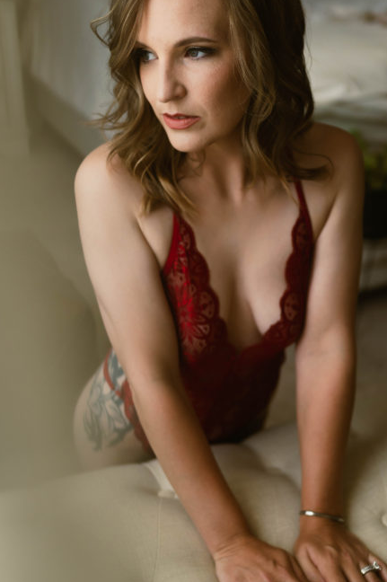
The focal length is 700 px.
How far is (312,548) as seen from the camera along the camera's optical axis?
1.80 ft

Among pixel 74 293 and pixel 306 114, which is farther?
pixel 306 114

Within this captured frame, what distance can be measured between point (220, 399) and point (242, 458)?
0.23 feet

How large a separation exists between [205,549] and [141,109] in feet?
1.16

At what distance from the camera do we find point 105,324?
0.64 m

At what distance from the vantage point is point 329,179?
647mm

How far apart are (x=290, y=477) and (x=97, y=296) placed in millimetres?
248

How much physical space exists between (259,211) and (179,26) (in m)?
0.23

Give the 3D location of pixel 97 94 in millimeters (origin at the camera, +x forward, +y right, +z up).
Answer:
(605, -84, 172)

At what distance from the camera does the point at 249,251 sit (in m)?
0.65

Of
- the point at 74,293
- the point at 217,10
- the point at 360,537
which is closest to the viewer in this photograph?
the point at 74,293

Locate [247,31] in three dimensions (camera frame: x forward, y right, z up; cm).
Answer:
(48, 4, 18)

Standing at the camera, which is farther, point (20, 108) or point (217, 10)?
point (217, 10)

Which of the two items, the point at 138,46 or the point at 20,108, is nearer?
the point at 20,108

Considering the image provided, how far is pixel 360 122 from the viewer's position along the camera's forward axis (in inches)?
54.7

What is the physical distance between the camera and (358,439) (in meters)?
0.69

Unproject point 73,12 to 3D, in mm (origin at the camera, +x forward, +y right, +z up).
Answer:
(568, -100, 231)

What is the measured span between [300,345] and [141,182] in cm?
24

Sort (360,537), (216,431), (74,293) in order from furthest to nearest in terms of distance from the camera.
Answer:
(216,431) > (360,537) > (74,293)

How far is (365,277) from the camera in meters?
1.50

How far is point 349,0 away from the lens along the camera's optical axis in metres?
1.81

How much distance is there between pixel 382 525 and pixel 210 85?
39 centimetres

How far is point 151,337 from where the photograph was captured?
609mm
